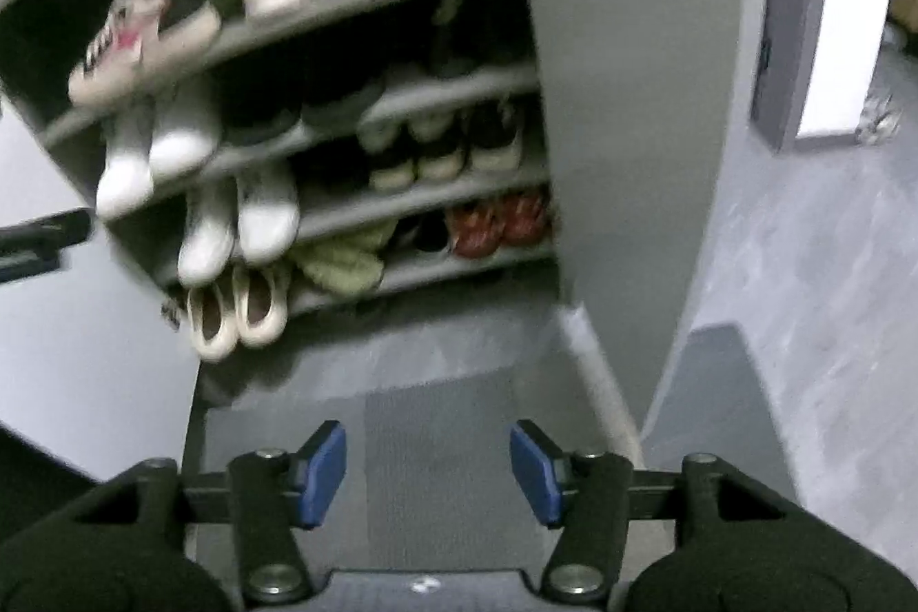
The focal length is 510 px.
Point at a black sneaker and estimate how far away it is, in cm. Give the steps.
Position in the image: (493, 123)
Edge pixels: (468, 134), (522, 134)
Size in pixels = 522 − 468 = 54 px
Actual size ≈ 8.2 cm
Depth = focal length × actual size / size in pixels = 510 × 8.2 / 54 = 77.4 cm
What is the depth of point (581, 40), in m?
0.46
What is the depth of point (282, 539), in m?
0.07
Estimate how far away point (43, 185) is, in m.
0.57
